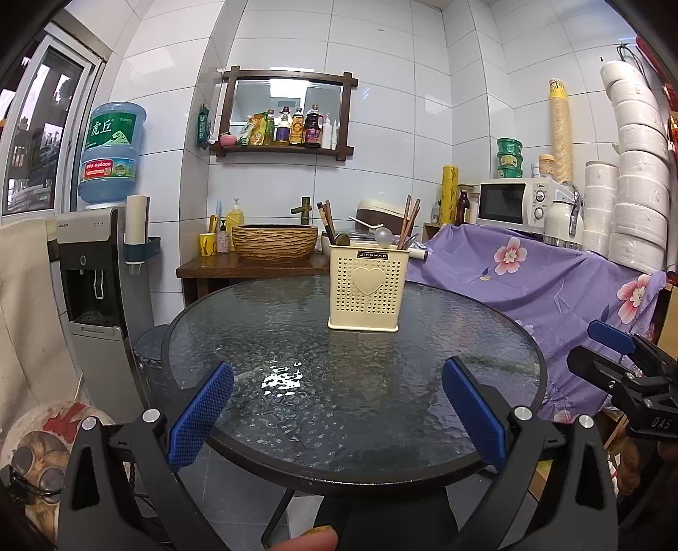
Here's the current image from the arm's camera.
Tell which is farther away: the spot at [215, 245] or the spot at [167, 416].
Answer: The spot at [215, 245]
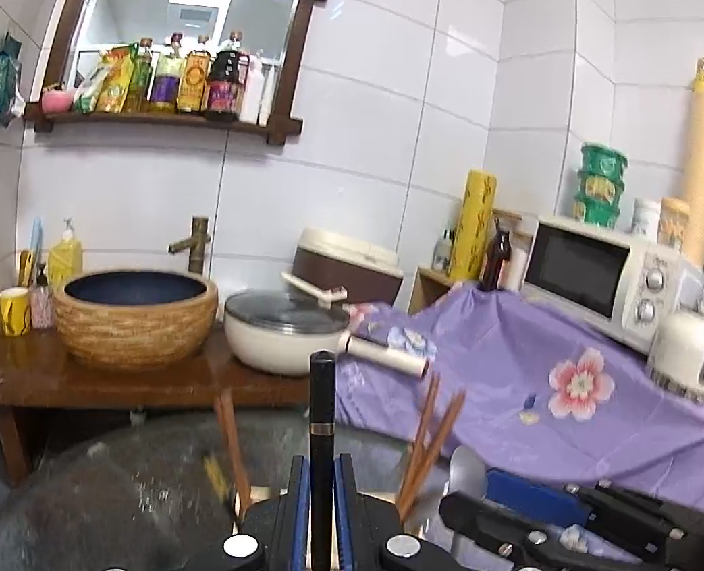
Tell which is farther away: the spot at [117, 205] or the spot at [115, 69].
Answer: The spot at [117, 205]
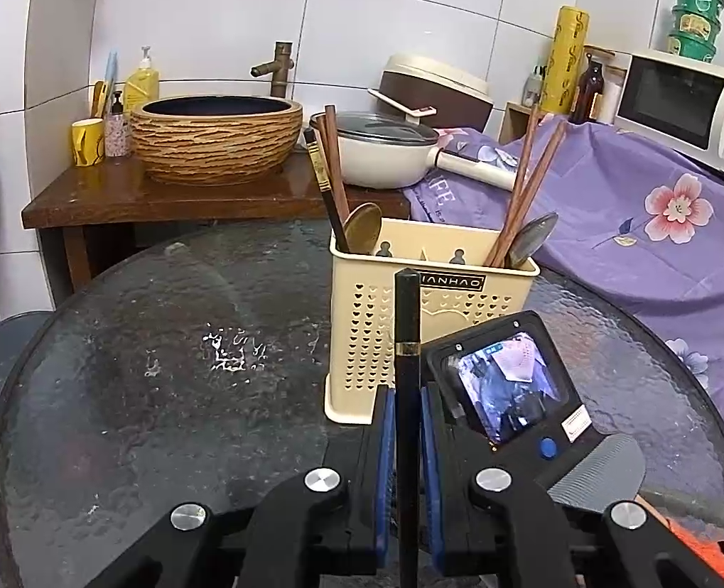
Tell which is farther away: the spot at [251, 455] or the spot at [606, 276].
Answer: The spot at [606, 276]
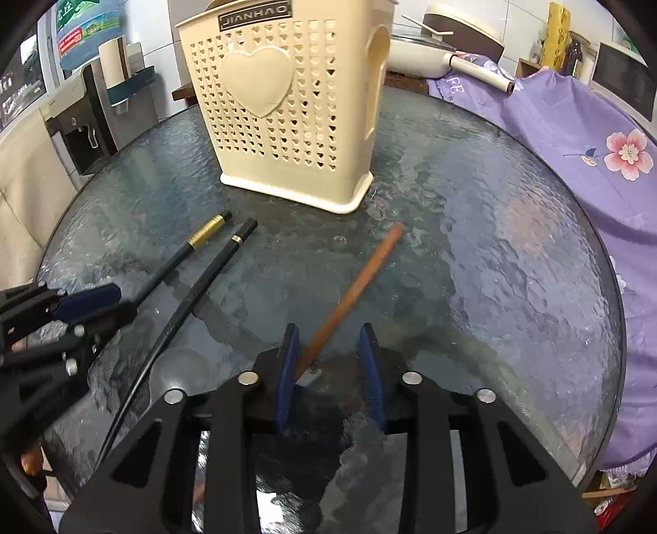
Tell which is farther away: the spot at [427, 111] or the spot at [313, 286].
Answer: The spot at [427, 111]
